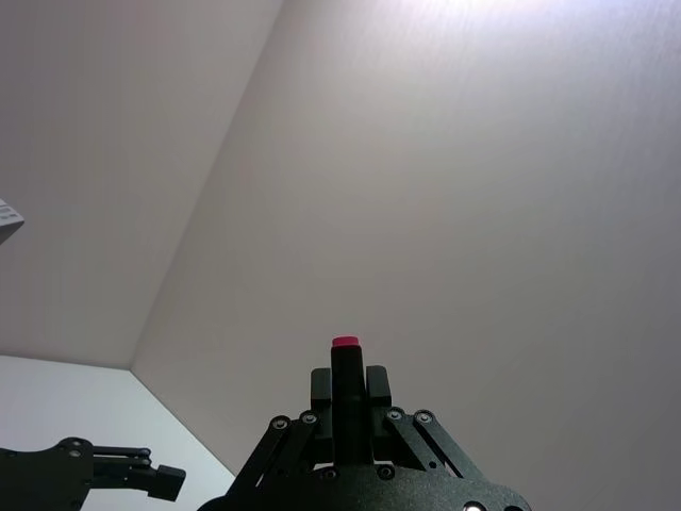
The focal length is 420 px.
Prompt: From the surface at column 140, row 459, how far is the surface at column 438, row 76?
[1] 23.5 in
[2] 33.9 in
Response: 1

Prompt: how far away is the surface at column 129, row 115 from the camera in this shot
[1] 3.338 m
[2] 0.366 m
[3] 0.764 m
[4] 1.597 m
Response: 3

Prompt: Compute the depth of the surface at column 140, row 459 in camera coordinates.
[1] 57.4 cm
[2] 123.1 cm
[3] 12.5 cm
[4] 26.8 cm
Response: 4

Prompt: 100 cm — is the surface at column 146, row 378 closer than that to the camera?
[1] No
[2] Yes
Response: 2

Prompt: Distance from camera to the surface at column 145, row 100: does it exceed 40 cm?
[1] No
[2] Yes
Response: 2

